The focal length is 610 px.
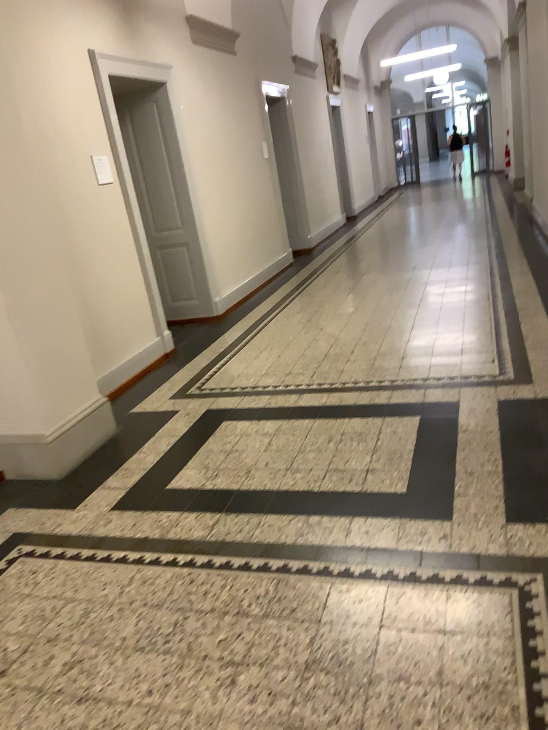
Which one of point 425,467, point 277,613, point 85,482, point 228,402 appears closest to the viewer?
point 277,613

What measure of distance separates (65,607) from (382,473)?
149 centimetres

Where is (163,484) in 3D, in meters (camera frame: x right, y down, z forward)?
(-0.58, 0.63, 3.12)

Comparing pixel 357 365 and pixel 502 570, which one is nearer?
pixel 502 570

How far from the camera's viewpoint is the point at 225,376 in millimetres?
4621

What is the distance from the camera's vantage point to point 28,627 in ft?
7.34

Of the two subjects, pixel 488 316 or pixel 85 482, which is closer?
pixel 85 482

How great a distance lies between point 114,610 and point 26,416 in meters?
1.49

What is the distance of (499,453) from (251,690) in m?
1.65

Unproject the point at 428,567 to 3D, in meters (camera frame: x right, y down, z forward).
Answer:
(0.56, 0.74, 2.20)

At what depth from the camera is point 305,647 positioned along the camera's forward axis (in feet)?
6.36

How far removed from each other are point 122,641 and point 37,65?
145 inches

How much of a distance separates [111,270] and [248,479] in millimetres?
2426

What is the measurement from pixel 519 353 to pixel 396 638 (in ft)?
8.74

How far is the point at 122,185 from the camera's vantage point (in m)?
4.92

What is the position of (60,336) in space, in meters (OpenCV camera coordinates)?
(-1.24, -0.15, 3.49)

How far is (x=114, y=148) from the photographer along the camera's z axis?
4.88 metres

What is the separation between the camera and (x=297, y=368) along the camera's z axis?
4.52m

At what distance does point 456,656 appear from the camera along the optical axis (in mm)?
1810

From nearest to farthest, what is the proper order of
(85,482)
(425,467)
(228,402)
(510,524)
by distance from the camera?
(510,524) → (425,467) → (85,482) → (228,402)

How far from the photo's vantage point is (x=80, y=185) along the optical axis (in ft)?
14.8

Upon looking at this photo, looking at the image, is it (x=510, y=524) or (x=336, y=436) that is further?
(x=336, y=436)

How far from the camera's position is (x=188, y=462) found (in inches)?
132
